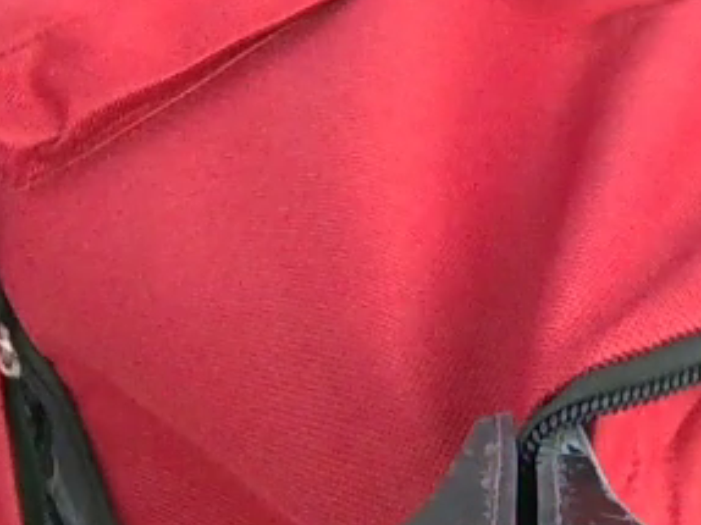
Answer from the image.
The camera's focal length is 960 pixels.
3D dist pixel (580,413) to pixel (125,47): 7 in.
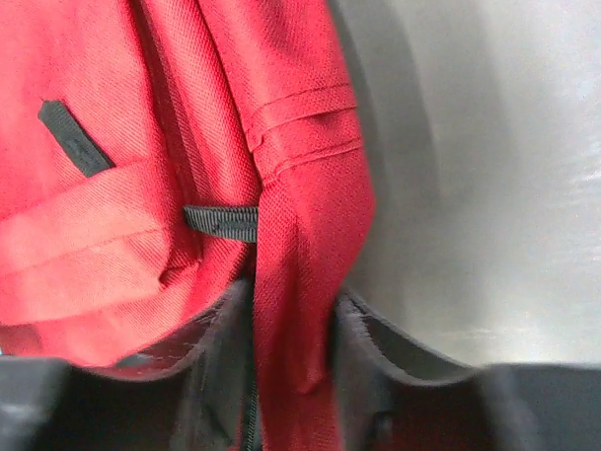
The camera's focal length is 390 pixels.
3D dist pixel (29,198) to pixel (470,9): 9 in.
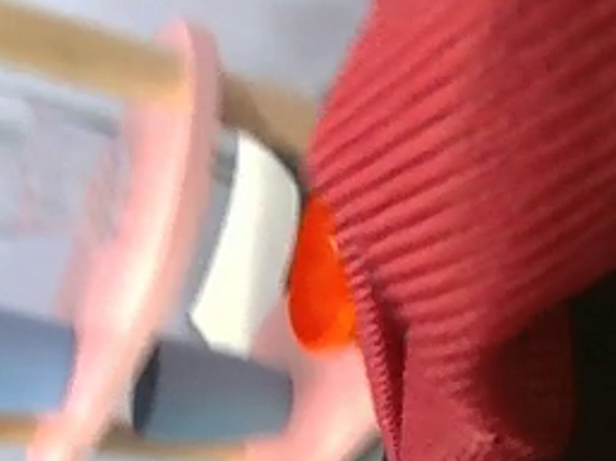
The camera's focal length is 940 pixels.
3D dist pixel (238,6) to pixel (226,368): 12 in.
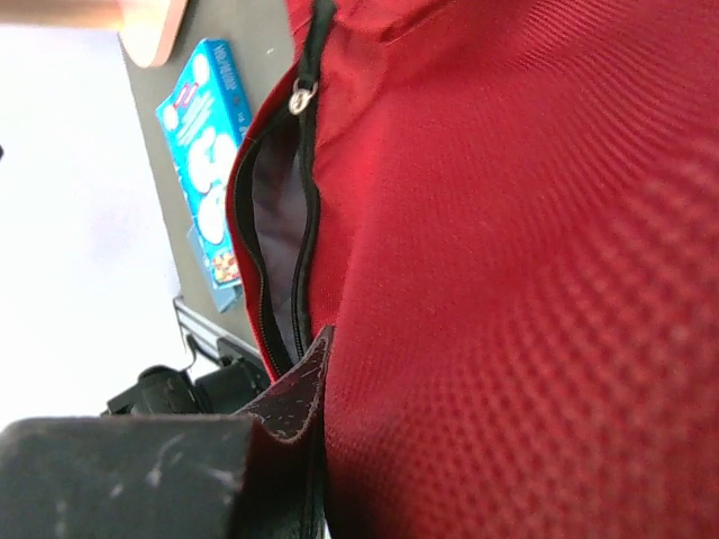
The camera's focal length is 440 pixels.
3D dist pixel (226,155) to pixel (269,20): 5 in.
